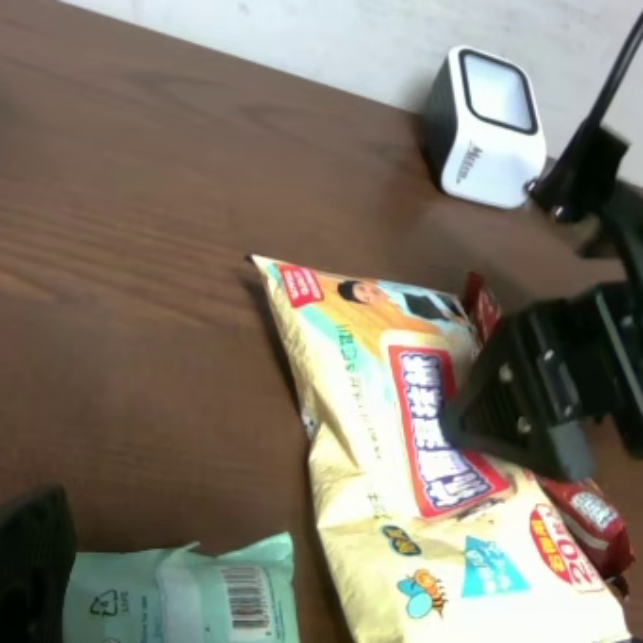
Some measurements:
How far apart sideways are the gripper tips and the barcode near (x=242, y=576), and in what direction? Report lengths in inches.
1.6 in left
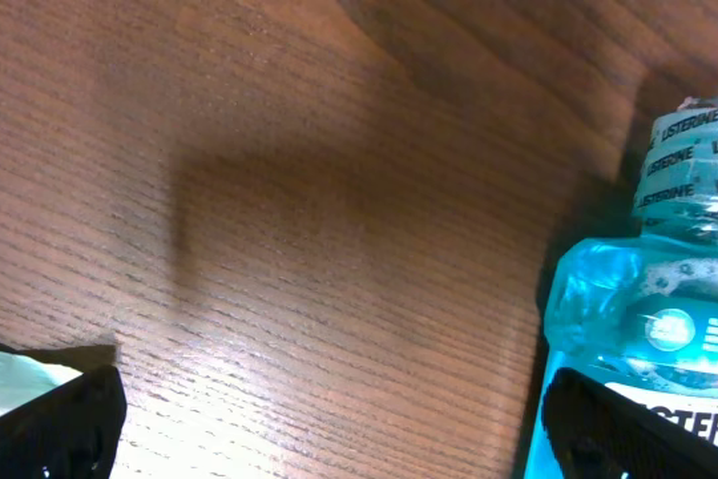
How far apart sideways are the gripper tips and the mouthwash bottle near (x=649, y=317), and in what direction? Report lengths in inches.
3.4 in right
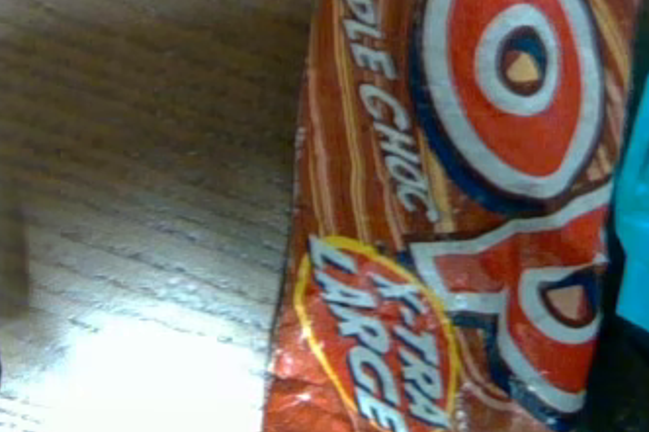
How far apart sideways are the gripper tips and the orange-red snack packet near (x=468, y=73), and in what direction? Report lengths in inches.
0.9 in right
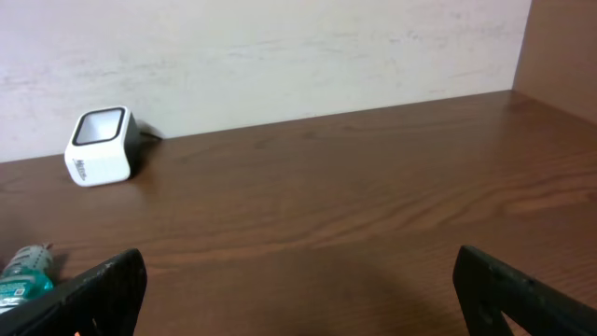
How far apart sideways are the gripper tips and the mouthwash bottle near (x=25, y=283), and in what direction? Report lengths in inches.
9.6 in left
